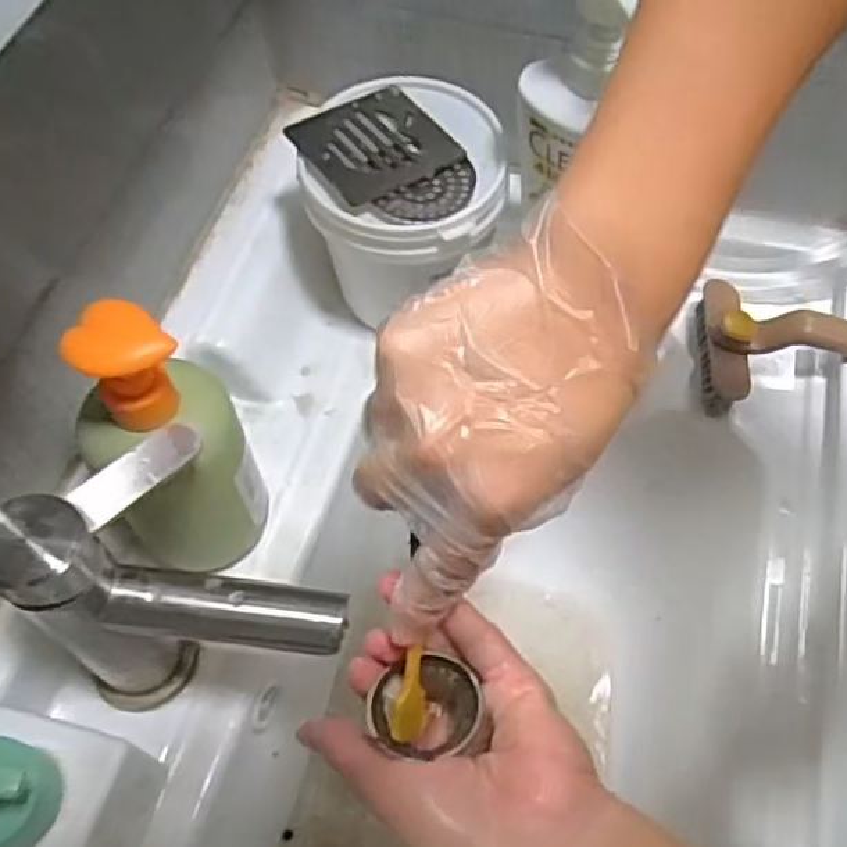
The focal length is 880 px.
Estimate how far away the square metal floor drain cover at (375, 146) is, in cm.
52.9
